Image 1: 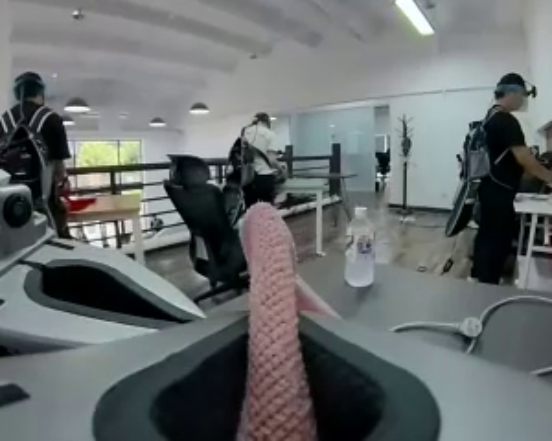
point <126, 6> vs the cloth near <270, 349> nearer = cloth near <270, 349>
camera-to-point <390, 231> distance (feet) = 13.3
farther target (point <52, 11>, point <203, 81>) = point <203, 81>
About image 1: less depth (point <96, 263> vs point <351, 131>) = point <96, 263>
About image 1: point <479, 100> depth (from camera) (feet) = 12.7
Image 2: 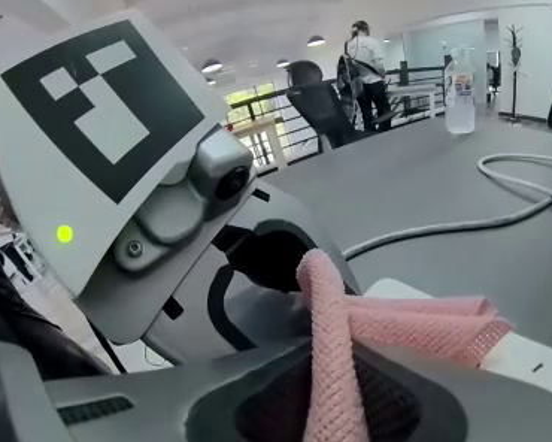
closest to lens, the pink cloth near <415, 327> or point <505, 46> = pink cloth near <415, 327>
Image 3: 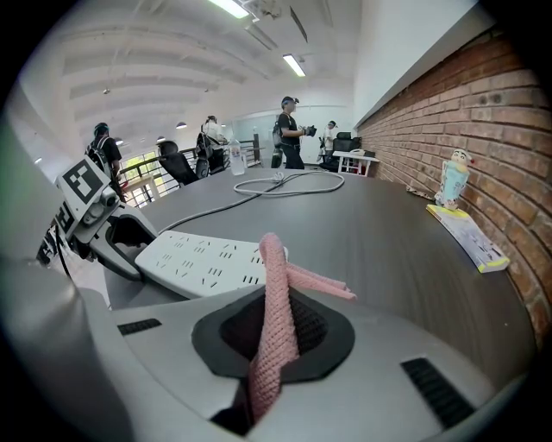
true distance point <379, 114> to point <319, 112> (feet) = 11.5
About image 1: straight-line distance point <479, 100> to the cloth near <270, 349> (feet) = 18.4
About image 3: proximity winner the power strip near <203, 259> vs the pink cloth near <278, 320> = pink cloth
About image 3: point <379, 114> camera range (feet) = 4.1
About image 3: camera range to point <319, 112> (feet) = 12.5
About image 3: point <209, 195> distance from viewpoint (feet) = 1.4
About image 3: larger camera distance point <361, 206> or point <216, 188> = point <216, 188>
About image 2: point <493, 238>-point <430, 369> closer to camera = point <430, 369>
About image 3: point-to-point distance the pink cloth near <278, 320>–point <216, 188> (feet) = 1.7
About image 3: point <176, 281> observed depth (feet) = 0.4
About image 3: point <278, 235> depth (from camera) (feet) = 0.7
